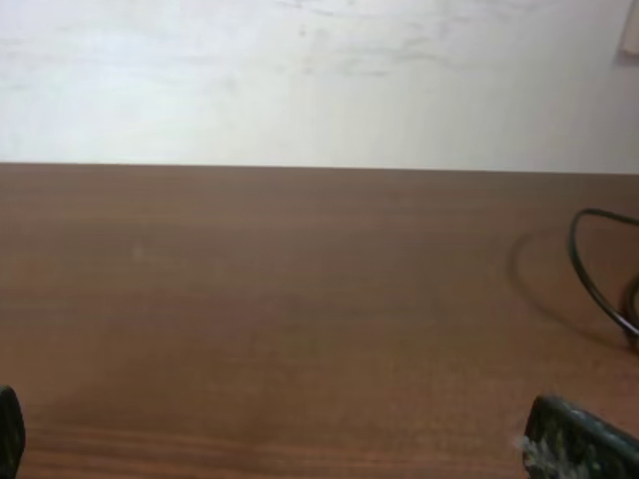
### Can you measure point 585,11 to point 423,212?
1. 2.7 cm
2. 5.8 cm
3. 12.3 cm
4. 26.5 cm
4.

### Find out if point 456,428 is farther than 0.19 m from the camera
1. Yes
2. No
1.

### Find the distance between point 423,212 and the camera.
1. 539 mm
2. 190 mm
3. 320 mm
1.

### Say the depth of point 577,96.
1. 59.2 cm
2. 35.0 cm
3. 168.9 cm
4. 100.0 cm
1.

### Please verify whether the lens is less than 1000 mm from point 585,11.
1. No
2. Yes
2.

